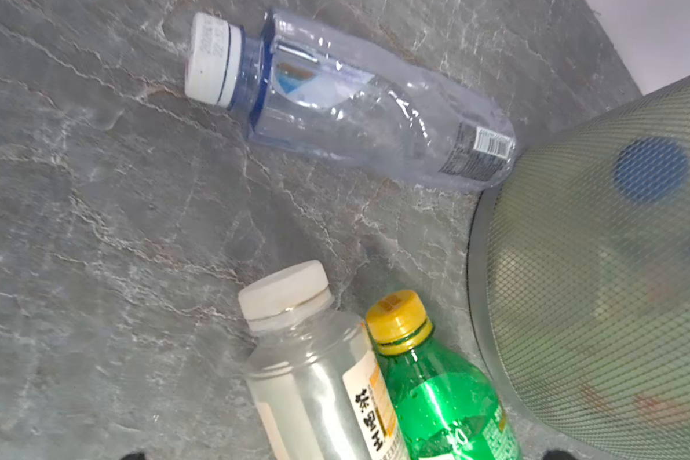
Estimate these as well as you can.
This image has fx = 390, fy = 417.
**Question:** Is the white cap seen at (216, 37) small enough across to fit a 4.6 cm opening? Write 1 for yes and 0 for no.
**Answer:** 1

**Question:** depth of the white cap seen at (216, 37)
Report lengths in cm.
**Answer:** Somewhere near 15.6 cm.

